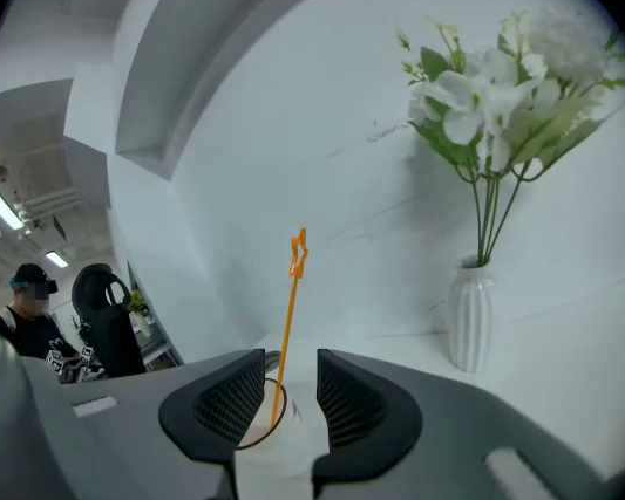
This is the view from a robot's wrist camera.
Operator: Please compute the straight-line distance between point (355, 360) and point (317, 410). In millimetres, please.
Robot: 166
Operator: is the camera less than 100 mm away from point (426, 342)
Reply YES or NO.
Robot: NO
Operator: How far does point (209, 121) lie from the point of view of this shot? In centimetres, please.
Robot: 30.9
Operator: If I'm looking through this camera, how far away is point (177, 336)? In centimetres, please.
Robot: 37.8
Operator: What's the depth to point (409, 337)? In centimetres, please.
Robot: 23.7
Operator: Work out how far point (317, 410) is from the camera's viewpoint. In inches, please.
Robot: 6.8
